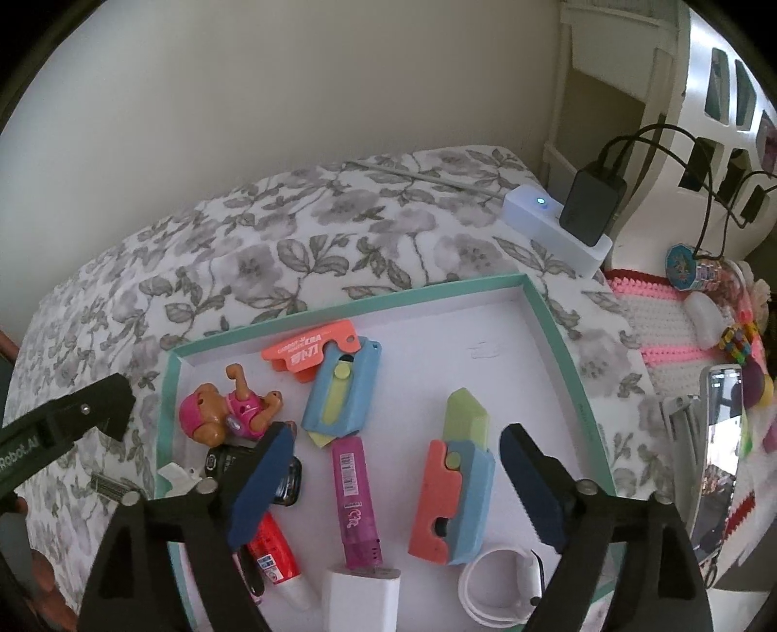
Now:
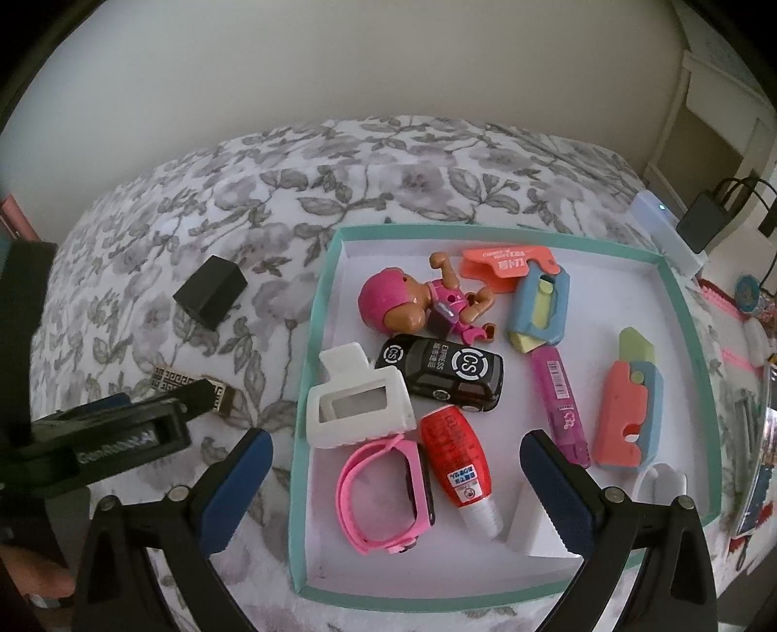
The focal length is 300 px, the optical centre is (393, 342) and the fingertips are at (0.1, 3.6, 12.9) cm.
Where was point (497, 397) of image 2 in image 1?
[292, 495]
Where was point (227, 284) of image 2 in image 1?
[120, 401]
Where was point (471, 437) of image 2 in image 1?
[268, 532]
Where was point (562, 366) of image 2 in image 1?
[360, 457]
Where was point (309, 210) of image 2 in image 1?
[171, 319]
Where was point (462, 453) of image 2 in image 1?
[260, 545]
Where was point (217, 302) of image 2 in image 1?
[117, 417]
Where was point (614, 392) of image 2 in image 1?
[424, 479]
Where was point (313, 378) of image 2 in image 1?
[166, 486]
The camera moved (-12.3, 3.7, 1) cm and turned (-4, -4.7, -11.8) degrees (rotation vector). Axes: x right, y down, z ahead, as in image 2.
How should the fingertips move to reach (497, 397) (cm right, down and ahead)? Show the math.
Same point in image 1: (292, 495)
Lens distortion: too large to triangulate
Estimated depth: about 15.3 cm
Right of the camera: about 5.6 cm
Down from the camera: about 2.9 cm
From the fingertips = (right, down, depth) - fingertips = (5.6, 2.9, 15.3) - (0.1, 3.6, 12.9) = (5.5, -0.7, 2.4) cm
Between the fingers? no
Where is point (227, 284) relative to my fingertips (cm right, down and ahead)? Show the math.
Same point in image 1: (120, 401)
Lens distortion: too large to triangulate
Estimated depth: about 20.3 cm
Right of the camera: about -12.9 cm
Down from the camera: about -4.5 cm
From the fingertips = (right, down, depth) - fingertips = (-12.9, -4.5, 20.3) - (0.1, 3.6, 12.9) = (-13.0, -8.1, 7.4) cm
Between the fingers? no
